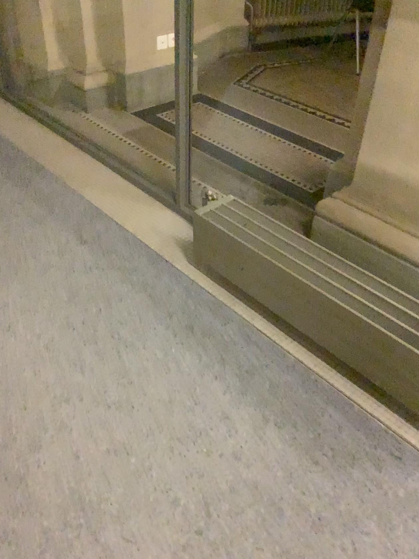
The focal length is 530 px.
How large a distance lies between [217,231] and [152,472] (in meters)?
0.88

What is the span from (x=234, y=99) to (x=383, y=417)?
288 centimetres

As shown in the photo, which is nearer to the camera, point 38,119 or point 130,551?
point 130,551

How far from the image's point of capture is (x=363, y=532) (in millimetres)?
1339

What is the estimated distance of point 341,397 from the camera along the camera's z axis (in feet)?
5.50

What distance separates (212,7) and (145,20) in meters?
1.10

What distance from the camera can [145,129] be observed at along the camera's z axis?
334 centimetres

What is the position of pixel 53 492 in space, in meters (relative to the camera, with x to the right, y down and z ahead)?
(-0.42, 0.57, 1.40)

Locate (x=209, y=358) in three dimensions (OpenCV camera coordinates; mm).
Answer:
(1, 269, 1797)

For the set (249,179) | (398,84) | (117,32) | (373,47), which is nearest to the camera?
(398,84)

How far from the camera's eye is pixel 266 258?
5.84 ft

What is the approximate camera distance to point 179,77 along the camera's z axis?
2.15 metres

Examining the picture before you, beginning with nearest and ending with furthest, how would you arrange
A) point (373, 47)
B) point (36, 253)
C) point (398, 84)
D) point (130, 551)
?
point (130, 551)
point (398, 84)
point (373, 47)
point (36, 253)

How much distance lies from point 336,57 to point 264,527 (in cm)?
418

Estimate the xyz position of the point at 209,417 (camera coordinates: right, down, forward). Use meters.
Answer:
(0.00, 0.42, 1.61)

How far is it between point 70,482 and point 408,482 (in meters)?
0.93

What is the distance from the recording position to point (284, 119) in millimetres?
3554

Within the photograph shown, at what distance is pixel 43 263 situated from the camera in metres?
2.18

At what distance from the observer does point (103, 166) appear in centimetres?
290

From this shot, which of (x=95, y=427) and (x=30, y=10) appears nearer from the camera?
(x=95, y=427)

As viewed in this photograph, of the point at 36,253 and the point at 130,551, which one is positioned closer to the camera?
the point at 130,551

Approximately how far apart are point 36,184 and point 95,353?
1296mm

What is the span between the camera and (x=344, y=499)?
1.41 meters
